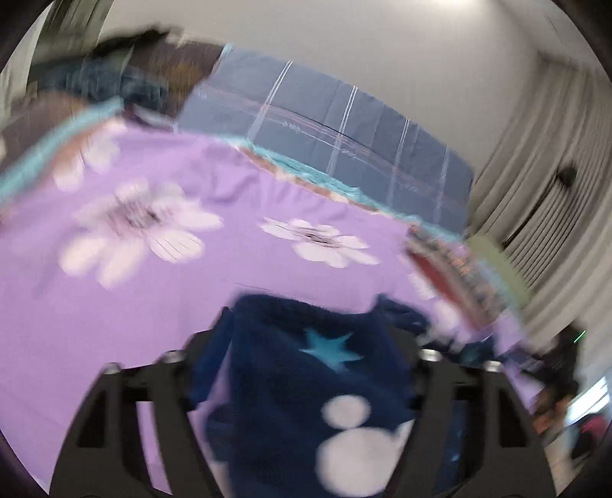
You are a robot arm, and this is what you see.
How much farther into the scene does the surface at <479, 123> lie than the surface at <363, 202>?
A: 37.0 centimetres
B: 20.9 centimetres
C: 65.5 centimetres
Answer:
B
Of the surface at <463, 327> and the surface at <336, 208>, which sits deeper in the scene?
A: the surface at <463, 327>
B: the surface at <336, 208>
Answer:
B
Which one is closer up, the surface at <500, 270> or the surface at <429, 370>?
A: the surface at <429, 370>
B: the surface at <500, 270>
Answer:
A
